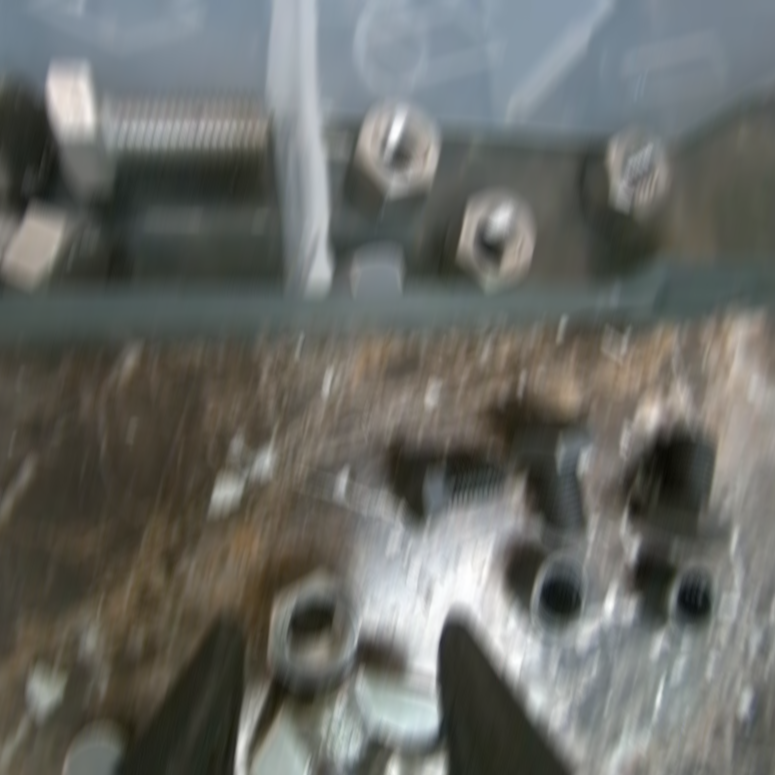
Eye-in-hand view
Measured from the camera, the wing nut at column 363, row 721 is 11 centimeters away.
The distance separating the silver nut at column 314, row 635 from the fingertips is 4 centimeters.
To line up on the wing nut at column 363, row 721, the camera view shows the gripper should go down.
